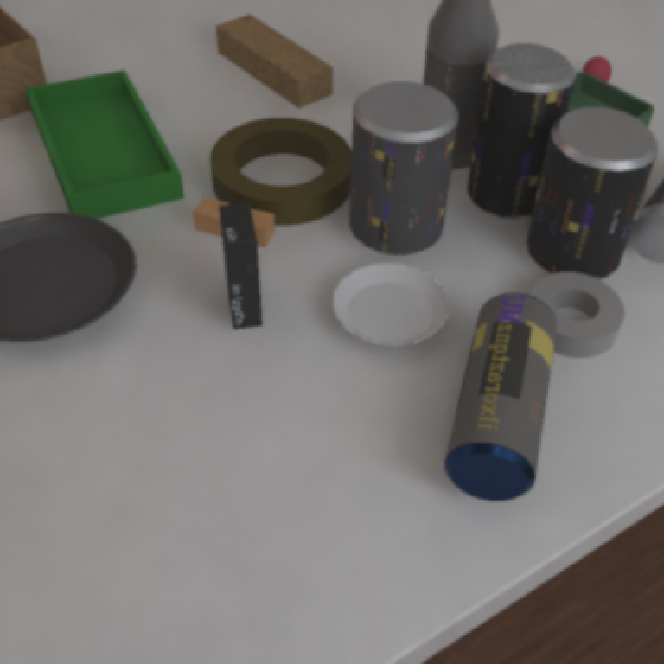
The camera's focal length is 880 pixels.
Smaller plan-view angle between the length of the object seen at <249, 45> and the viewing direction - 41 deg
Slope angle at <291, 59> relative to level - 0 deg
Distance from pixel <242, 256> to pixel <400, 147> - 13.1 centimeters
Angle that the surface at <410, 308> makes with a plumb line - 90 deg
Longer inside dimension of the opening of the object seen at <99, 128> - 15.4 centimeters
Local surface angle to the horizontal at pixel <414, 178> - 90 deg
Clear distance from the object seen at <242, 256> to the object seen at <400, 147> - 9.0 centimeters
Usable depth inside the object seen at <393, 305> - 1.0 centimeters
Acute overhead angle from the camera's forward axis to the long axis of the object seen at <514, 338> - 15 deg
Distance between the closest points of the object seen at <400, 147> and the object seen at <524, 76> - 3.3 centimeters
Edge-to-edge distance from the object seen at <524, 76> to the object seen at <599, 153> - 1.2 centimeters
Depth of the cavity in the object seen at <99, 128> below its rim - 2.0 centimeters
